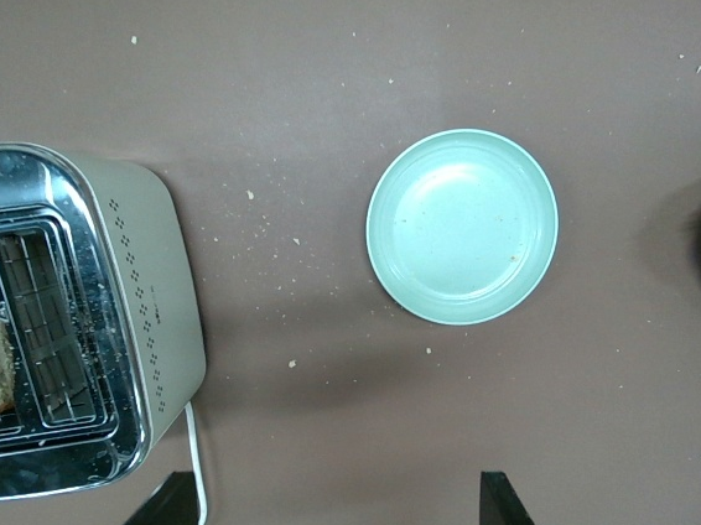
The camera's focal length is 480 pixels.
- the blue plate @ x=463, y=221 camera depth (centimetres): 50.5
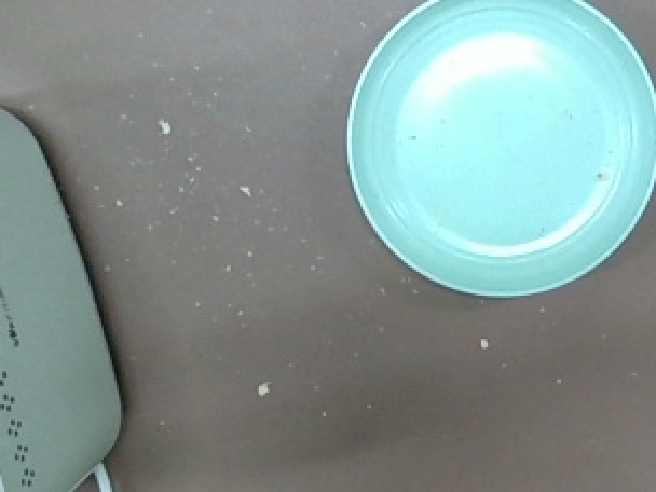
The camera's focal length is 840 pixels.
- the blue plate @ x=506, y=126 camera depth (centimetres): 54.3
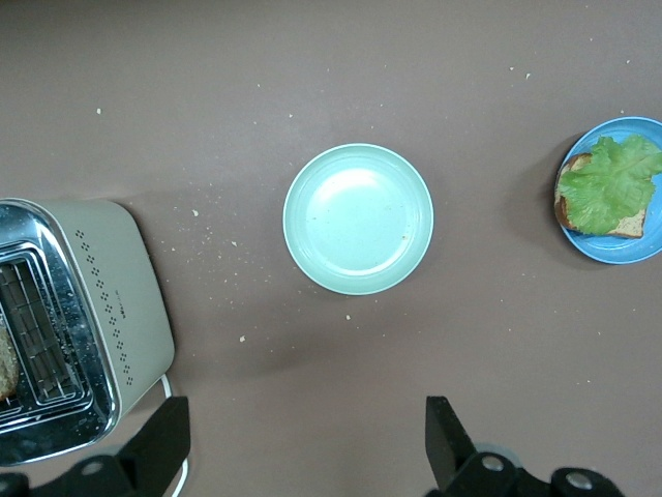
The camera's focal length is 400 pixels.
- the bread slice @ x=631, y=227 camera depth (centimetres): 54.0
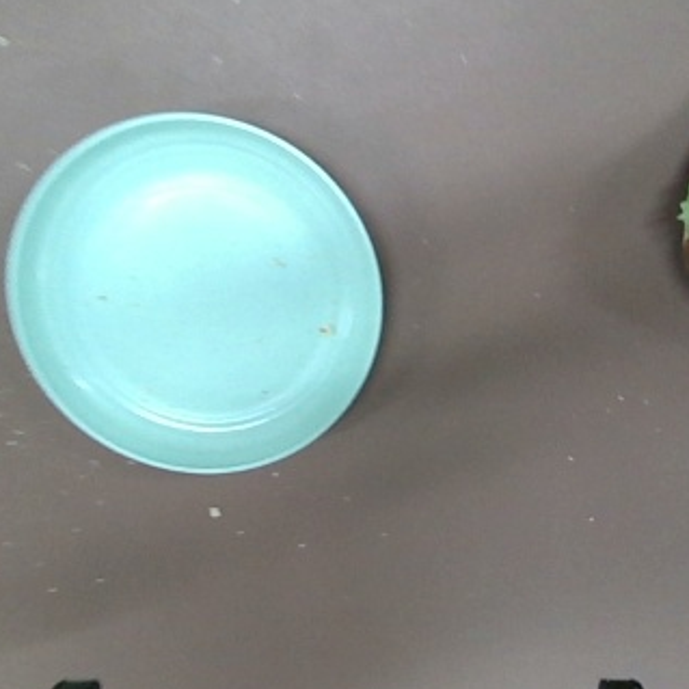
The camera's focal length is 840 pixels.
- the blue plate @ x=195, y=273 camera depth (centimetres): 46.3
